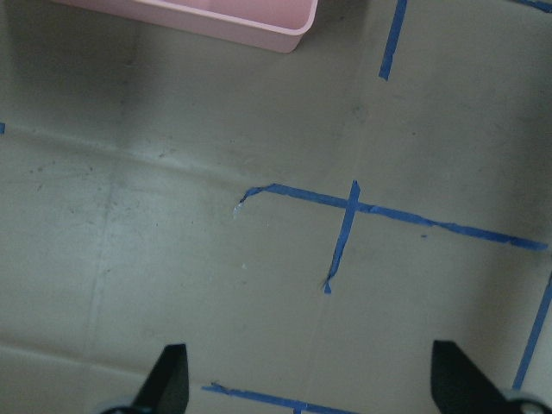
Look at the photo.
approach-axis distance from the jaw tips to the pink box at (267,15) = 10.4 in.
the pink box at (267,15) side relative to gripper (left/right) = Left.
